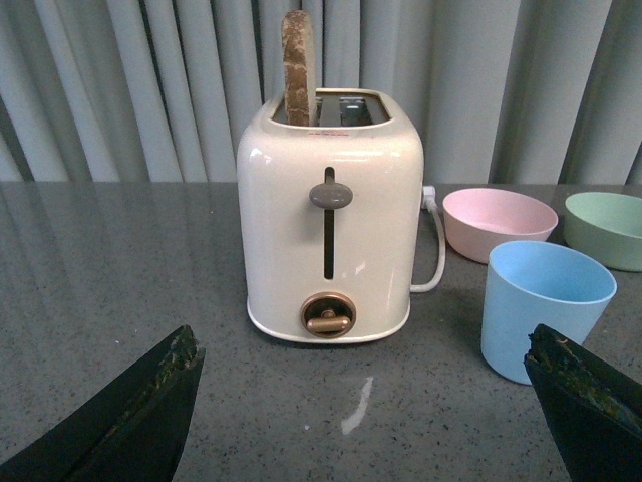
(1) Depth estimate for the point at (485,192), please. Report lengths in cm.
Solution: 47.9
(2) How much distance separates the camera from the blue cup seen at (542,306)? Report lengths in cm.
Solution: 23.8
(3) How far apart are the point at (440,218) and the point at (454,312) in real space, point to point? Report lengths in cm.
Solution: 19.2
(4) Estimate the distance from the camera to the point at (440,218). Report lengths in cm.
Solution: 51.3
